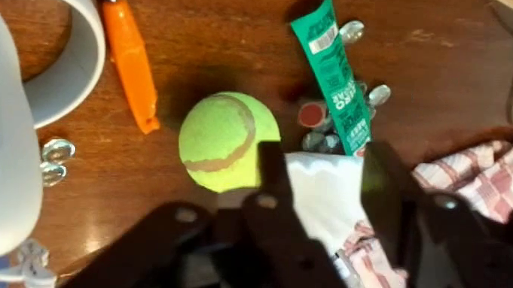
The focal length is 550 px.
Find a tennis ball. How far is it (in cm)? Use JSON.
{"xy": [226, 139], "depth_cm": 31.5}
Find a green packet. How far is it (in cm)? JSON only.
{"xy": [335, 71], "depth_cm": 36.6}
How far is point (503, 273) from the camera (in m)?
0.095
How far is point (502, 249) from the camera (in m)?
0.101
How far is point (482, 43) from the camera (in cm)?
45.8
